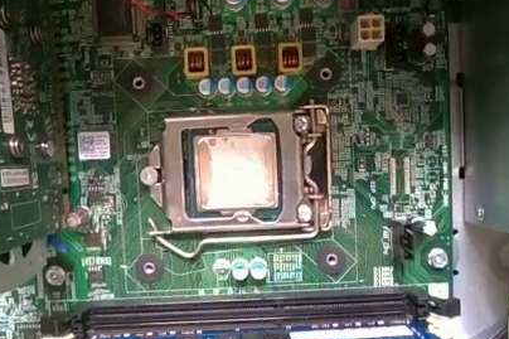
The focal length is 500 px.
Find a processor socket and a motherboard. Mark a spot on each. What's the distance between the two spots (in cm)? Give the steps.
Processor socket: pixel (246, 174), depth ≈ 19.8 cm
Motherboard: pixel (174, 97), depth ≈ 20.0 cm
Gap across the image ≈ 4.2 cm
Depth gap = 20.0 − 19.8 = 0.2 cm
Distance = √(gap across the image² + depth gap²) = √(4.2² + 0.2²) = 4.2 cm
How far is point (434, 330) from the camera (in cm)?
18.9
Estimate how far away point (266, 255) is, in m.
0.20
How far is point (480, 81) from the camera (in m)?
0.19
